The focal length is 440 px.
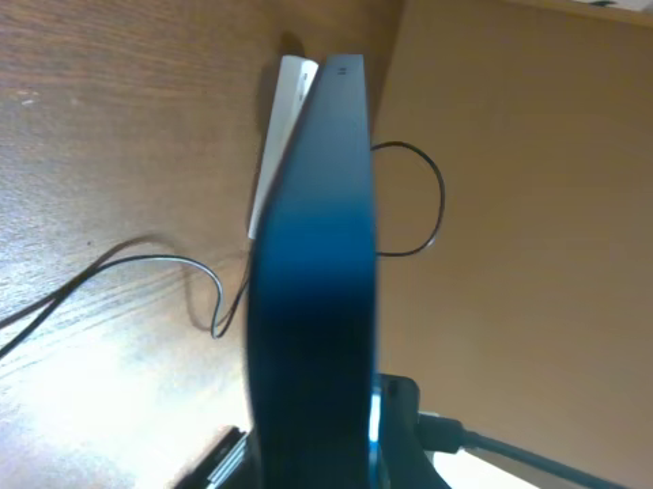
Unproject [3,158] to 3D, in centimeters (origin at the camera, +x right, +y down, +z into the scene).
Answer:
(-16.9, -4.5, 23.8)

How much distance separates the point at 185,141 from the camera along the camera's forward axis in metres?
0.365

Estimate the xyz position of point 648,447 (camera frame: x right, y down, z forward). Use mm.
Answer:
(580, 367, 758)

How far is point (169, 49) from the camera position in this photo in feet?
1.037

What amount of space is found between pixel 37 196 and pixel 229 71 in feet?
0.629

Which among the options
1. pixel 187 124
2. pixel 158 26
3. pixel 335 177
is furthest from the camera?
pixel 187 124

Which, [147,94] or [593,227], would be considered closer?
[147,94]

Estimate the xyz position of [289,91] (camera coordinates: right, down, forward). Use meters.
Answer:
(-0.038, -0.160, 0.464)

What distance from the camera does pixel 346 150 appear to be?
78 millimetres

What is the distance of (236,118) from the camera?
41.9 cm

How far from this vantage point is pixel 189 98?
1.153 feet

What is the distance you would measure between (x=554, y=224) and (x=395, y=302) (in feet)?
1.101

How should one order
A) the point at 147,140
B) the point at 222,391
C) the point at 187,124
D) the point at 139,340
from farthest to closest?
the point at 222,391
the point at 139,340
the point at 187,124
the point at 147,140

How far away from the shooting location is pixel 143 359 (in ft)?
1.342

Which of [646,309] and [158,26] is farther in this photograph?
[646,309]

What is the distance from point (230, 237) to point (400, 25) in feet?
1.775

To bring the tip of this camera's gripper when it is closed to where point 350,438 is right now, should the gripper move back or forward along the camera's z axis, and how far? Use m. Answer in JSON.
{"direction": "back", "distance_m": 0.034}

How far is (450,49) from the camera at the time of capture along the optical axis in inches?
30.21

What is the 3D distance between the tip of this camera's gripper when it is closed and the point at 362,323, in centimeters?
4.6

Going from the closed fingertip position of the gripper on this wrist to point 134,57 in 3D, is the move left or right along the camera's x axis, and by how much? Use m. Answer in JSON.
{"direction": "left", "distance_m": 0.128}

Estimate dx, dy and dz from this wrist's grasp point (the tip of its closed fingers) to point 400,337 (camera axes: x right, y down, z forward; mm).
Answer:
(151, 160, 818)

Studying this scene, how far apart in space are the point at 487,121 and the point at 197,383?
0.623 metres

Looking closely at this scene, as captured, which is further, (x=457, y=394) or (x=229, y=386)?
(x=457, y=394)

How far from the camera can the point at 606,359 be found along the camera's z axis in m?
0.755

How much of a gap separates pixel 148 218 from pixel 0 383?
0.472 ft

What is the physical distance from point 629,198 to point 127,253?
0.739 m

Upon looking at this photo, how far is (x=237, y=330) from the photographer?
58.0 centimetres
